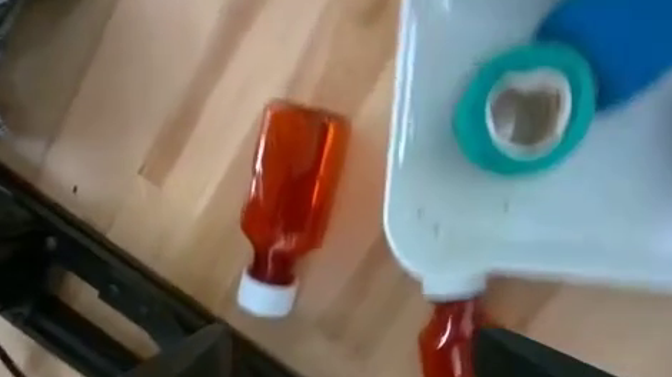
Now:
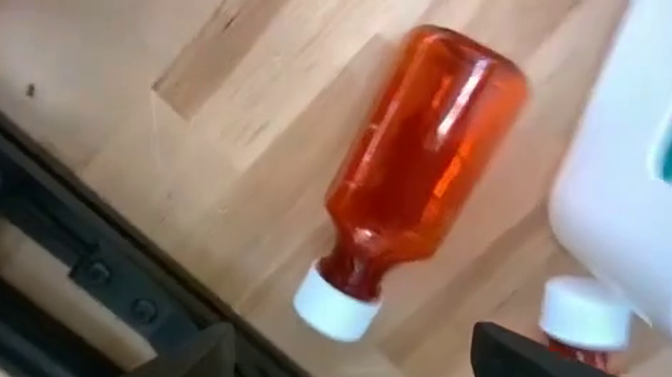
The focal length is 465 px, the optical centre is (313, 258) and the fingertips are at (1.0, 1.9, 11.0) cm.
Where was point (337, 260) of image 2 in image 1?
[256, 261]
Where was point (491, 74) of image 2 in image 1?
[323, 124]
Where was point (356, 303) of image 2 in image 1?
[277, 288]
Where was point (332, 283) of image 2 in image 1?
[257, 278]
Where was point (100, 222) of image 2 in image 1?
[118, 261]
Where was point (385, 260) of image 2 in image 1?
[289, 255]
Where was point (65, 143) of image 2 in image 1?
[95, 217]
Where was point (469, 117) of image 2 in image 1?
[317, 152]
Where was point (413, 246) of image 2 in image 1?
[305, 241]
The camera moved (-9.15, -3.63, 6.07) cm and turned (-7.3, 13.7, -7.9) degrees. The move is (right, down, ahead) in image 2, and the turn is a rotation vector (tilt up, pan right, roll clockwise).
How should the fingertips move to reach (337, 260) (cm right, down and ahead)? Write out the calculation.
Match in image 1: (256, 261)
Lens distortion: small
With the camera's turn undone = (256, 261) rotated by (7.3, -13.7, 7.9) degrees = (141, 183)
Disparity in x = 141 - 337 = -196 px
Pixels from centre = 141 - 313 = -172 px
Depth = (focal length * move right - pixels from centre * move ahead) / disparity = (465 * (-9.15) - (-172) * 6.07) / (-196) = (-4254.75 - (-1044.04)) / (-196) = -3210.71 / (-196) = 16.4 cm
Right of the camera = (x - centre x) * depth / focal length = (337 - 313) * 16.4 / 465 = 0.8 cm
Down from the camera = (y - centre y) * depth / focal length = (260 - 258) * 16.4 / 465 = 0.1 cm
Offset = (right, down, depth) - fingertips = (0.8, 0.1, 16.4) - (1.0, 1.9, 11.0) = (-0.2, -1.8, 5.4) cm
Between the fingers? no
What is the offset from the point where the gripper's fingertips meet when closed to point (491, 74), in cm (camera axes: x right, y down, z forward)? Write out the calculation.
Match in image 1: (323, 124)
Lens distortion: small
With the camera's turn undone = (323, 124) rotated by (7.3, -13.7, 7.9) degrees = (232, 48)
Disparity in x = 232 - 491 = -259 px
Pixels from centre = 232 - 313 = -81 px
Depth = (focal length * move right - pixels from centre * move ahead) / disparity = (465 * (-9.15) - (-81) * 6.07) / (-259) = (-4254.75 - (-491.67)) / (-259) = -3763.08 / (-259) = 14.5 cm
Right of the camera = (x - centre x) * depth / focal length = (491 - 313) * 14.5 / 465 = 5.6 cm
Down from the camera = (y - centre y) * depth / focal length = (74 - 258) * 14.5 / 465 = -5.7 cm
Offset = (right, down, depth) - fingertips = (5.6, -5.7, 14.5) - (1.0, 1.9, 11.0) = (4.6, -7.6, 3.5) cm
Between the fingers? no
